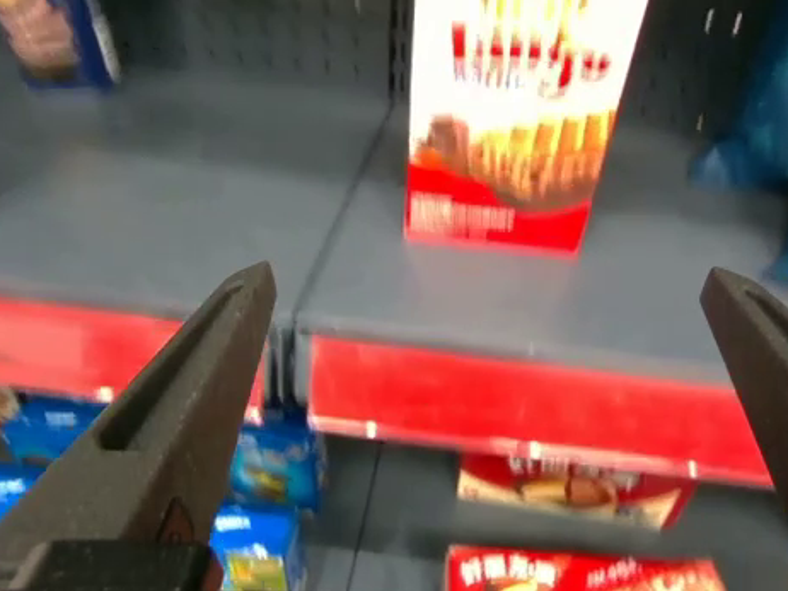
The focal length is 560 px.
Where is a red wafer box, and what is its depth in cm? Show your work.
Location: (526, 120)
Endpoints: (410, 116), (615, 125)
Size in the image = sqrt((615 - 410)**2 + (125 - 116)**2) = 205 px
Real size ~ 10.8 cm
Distance = focal length * real size / size in the image = 560 * 10.8 / 205 = 29.5 cm
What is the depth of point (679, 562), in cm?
53.5
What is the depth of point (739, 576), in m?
0.644
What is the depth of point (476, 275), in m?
0.308
